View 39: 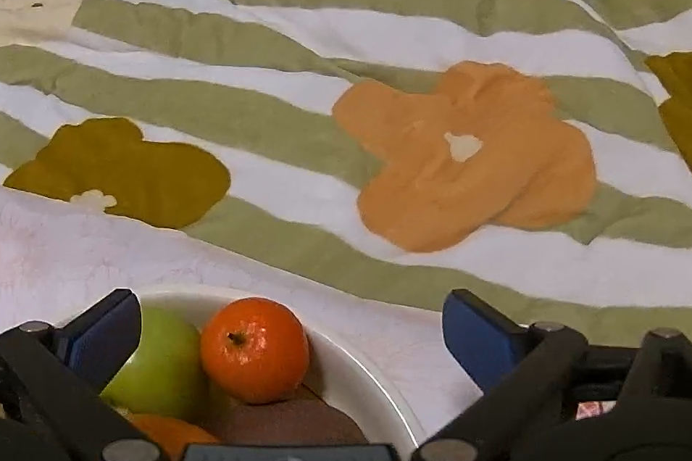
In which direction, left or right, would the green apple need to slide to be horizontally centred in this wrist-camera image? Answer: right
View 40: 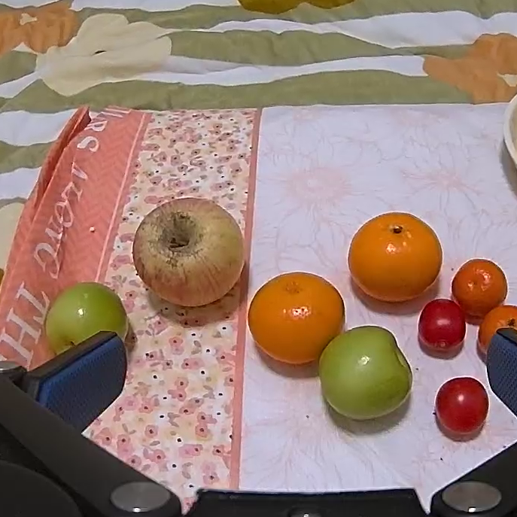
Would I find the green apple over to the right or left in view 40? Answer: right
